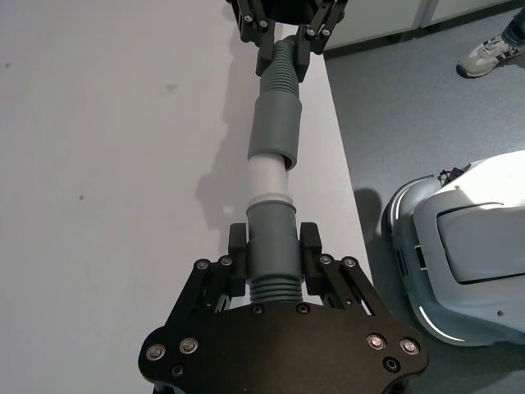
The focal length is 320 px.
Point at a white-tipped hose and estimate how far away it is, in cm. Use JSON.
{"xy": [267, 170], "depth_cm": 18.5}
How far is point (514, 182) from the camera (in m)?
0.701
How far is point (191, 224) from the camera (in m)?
0.323
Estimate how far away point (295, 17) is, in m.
0.250
